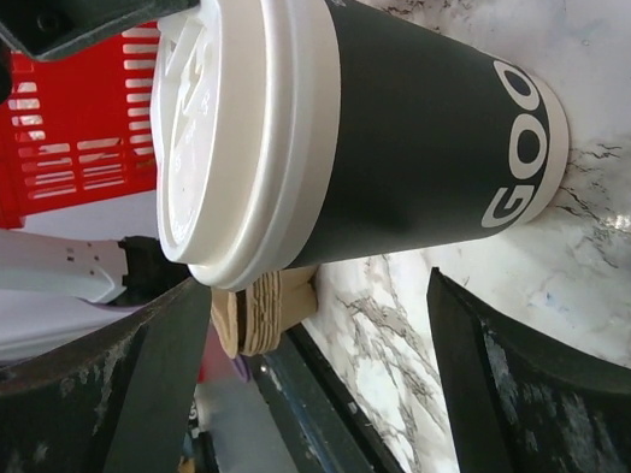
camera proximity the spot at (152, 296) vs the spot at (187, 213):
The spot at (187, 213)
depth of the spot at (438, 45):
0.132 metres
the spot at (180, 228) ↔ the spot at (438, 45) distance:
0.089 metres
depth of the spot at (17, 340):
0.863 metres
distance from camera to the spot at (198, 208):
0.107 metres
